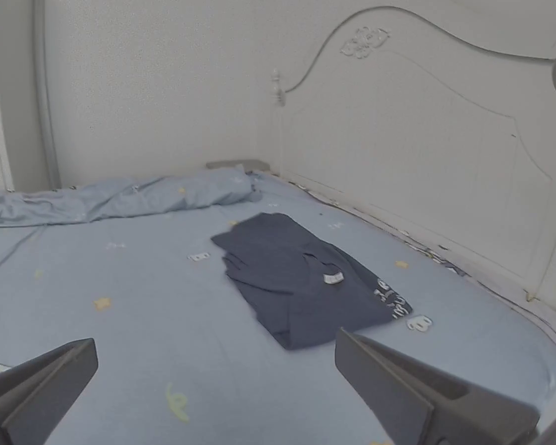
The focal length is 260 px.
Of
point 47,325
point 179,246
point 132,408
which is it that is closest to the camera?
point 132,408

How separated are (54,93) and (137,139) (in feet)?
2.340

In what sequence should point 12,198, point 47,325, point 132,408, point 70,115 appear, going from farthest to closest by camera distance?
1. point 70,115
2. point 12,198
3. point 47,325
4. point 132,408

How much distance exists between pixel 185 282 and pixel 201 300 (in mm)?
67

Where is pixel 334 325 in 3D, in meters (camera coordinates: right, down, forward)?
(0.085, 0.146, 0.363)

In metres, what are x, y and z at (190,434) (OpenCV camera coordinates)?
(-0.075, 0.217, 0.208)

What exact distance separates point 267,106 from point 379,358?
5.517 feet

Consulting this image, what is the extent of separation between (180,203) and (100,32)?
5.010 feet

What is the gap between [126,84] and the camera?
1412mm

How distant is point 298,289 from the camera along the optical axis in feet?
1.470

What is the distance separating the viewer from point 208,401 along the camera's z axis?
0.814 ft

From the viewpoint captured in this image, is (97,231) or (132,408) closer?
(132,408)

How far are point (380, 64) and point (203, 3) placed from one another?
1.531m

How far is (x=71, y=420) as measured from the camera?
0.176m

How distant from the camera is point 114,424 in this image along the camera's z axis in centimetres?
19.2

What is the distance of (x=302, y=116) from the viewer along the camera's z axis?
1143 mm

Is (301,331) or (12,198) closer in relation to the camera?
(301,331)

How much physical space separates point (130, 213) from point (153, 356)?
1.999 ft

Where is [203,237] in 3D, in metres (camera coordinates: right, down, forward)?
(-0.192, 0.041, 0.653)

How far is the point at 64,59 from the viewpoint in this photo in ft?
3.801

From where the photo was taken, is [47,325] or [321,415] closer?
[321,415]

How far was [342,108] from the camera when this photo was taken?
0.884 metres

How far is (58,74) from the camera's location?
1.173 metres
